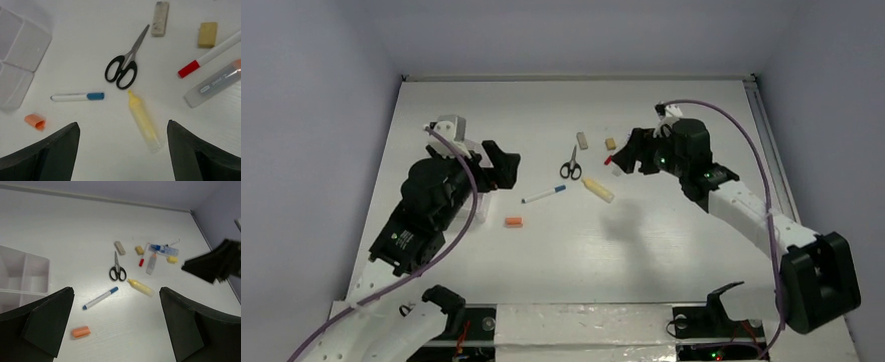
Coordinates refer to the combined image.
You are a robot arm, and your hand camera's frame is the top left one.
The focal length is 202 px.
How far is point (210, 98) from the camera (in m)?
0.265
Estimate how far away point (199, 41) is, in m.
0.278
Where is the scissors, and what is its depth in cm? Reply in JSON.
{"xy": [126, 65], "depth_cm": 33.2}
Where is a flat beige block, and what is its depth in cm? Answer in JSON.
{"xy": [159, 11], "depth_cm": 31.4}
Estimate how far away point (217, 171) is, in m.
0.064
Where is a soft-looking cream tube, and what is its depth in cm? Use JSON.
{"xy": [144, 121], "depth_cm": 29.4}
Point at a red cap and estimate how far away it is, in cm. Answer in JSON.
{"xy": [189, 69], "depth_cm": 28.0}
